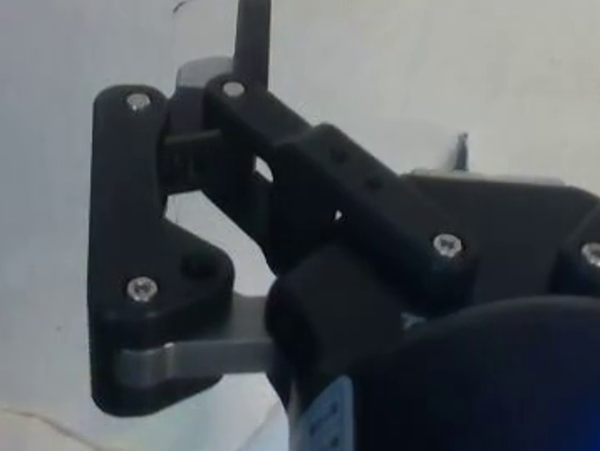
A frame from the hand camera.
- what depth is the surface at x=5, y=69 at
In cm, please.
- approximately 47.4 centimeters
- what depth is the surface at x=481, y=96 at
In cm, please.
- approximately 50.4 centimeters
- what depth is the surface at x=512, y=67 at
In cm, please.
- approximately 49.5 centimeters
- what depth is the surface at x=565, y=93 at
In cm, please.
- approximately 50.7 centimeters
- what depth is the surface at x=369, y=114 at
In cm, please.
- approximately 50.5 centimeters
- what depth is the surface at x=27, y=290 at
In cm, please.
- approximately 56.0 centimeters
